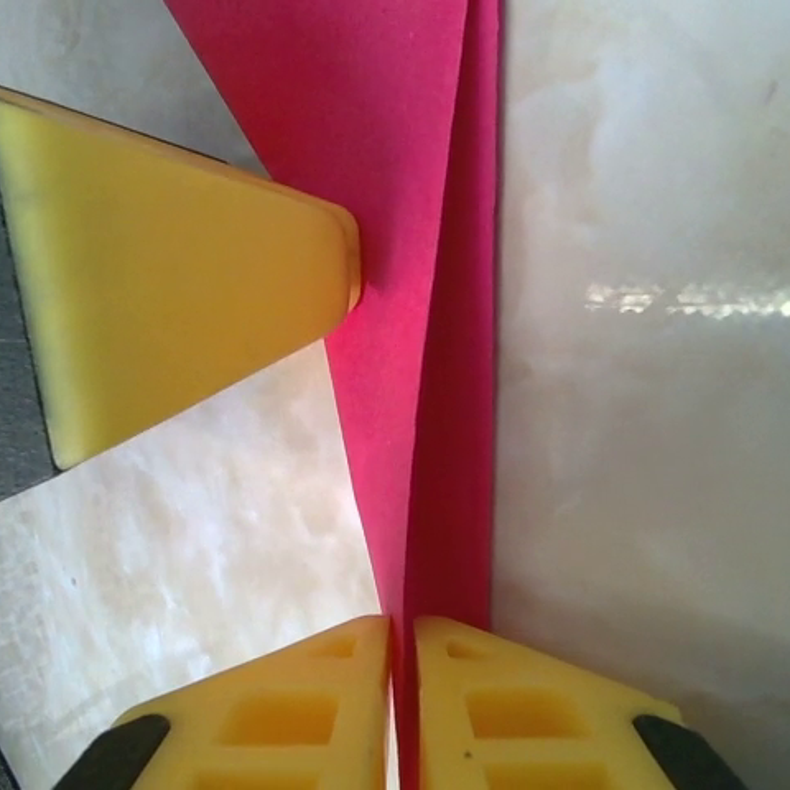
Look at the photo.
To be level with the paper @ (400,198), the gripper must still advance 2.4 centimeters.
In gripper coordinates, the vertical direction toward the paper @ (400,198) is up.
